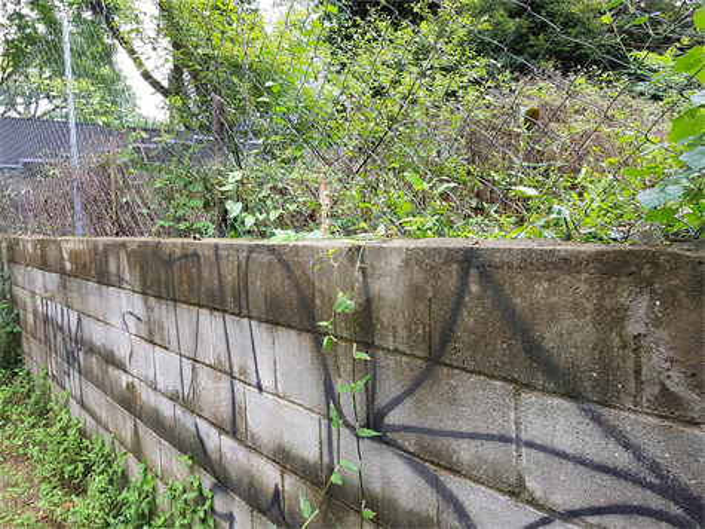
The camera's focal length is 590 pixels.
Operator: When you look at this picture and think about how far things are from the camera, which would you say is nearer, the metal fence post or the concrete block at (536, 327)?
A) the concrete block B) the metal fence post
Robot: A) the concrete block
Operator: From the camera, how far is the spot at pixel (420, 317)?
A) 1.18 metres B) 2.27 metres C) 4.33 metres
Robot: A) 1.18 metres
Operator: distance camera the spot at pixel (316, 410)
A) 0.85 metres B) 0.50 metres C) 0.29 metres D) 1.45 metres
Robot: D) 1.45 metres
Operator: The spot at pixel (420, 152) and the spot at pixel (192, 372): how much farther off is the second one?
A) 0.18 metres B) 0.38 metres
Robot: B) 0.38 metres
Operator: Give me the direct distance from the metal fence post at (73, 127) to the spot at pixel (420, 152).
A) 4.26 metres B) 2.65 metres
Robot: B) 2.65 metres
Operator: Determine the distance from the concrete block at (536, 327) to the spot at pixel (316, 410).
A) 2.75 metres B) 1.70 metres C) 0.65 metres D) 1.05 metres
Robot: C) 0.65 metres
